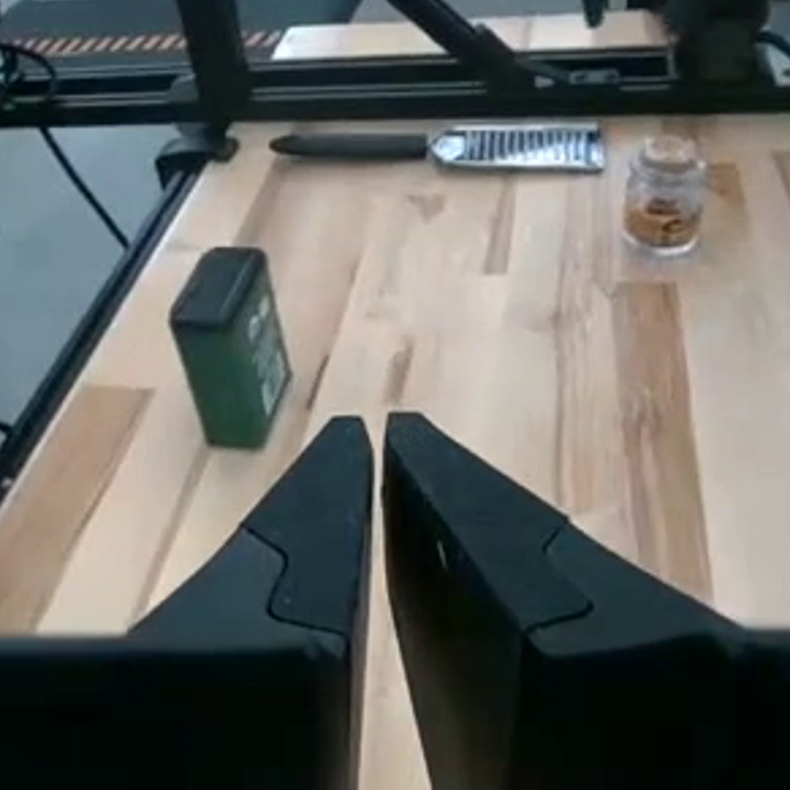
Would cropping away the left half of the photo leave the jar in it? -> yes
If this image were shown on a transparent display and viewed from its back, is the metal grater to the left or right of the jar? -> right
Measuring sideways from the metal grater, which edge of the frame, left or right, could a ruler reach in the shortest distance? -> right
